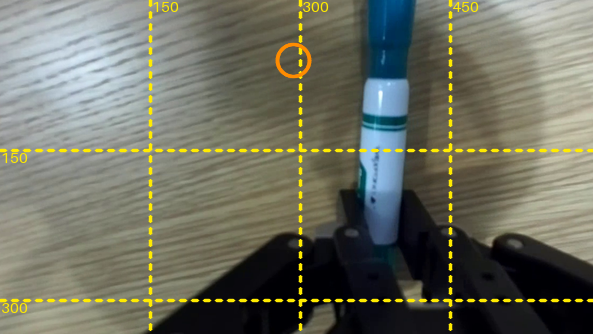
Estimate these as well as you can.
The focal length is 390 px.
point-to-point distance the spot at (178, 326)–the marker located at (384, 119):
97 millimeters
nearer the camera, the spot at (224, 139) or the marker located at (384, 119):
the marker located at (384, 119)
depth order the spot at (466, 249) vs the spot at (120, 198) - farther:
the spot at (120, 198)
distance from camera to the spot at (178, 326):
87 millimeters
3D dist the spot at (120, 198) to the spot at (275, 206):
75 millimeters
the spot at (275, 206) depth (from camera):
184 millimeters
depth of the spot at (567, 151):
165 millimeters
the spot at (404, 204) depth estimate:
154 millimeters
